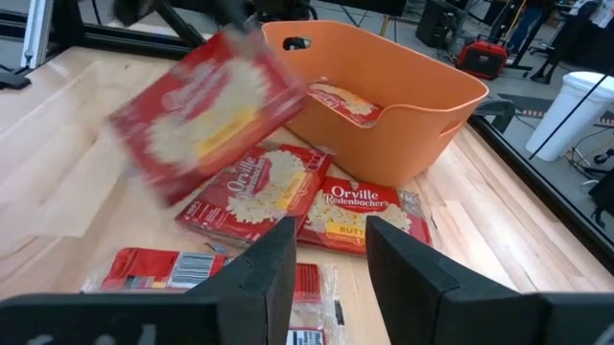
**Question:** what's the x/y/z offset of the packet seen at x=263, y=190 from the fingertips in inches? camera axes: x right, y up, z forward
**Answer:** (-2.1, 0.1, 8.0)

